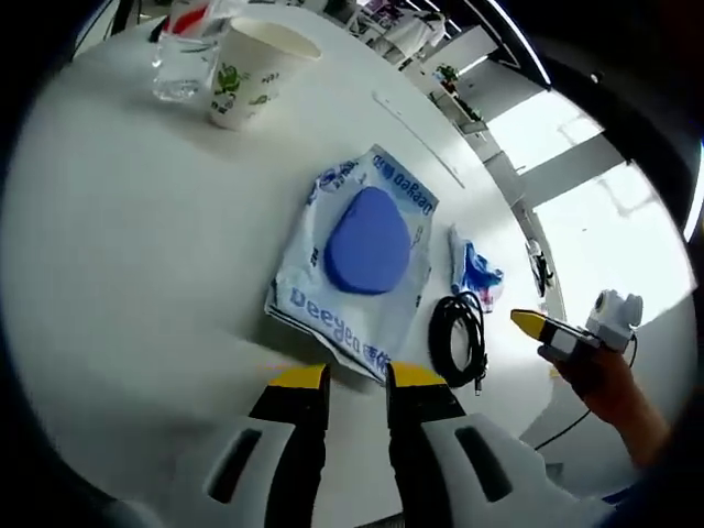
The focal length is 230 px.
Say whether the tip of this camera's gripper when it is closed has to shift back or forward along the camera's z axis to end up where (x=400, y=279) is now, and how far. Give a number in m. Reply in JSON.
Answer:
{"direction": "forward", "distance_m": 0.074}

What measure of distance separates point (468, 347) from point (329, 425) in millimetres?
212

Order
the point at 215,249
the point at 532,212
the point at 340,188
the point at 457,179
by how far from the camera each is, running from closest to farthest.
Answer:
the point at 215,249, the point at 340,188, the point at 457,179, the point at 532,212

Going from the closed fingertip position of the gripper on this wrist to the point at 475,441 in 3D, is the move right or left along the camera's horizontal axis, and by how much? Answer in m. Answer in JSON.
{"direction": "right", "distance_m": 0.036}

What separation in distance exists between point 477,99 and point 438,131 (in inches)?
205.55

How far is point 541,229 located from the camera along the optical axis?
208.4 centimetres

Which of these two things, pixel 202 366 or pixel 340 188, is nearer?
pixel 202 366

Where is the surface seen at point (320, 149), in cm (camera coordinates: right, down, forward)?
(-3.6, -10.8, 20.2)

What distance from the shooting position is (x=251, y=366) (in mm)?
106

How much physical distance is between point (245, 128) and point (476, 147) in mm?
3744

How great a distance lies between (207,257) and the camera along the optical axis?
11.0 centimetres

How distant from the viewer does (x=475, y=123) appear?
2487 millimetres

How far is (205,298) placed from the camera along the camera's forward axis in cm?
10.2

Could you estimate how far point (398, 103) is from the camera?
43.4 centimetres

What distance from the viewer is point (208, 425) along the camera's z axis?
77mm

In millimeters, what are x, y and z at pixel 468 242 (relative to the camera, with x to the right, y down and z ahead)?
(146, -26, 284)

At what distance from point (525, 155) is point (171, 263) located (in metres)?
4.001

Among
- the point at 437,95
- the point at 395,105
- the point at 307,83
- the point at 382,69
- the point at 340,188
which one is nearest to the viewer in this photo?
the point at 340,188

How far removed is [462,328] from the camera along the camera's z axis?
0.861ft

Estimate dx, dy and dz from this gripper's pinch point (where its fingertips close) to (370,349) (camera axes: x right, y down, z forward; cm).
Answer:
(1.0, 0.8, 2.3)

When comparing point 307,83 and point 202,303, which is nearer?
point 202,303

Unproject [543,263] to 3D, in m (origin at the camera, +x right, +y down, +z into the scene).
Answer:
(1.341, 0.010, 1.279)

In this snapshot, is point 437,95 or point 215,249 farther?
point 437,95

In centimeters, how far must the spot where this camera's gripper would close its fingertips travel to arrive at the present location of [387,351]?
4.8

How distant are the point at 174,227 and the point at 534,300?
115.1cm

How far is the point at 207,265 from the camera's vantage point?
0.356ft

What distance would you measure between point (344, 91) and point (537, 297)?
1258 mm
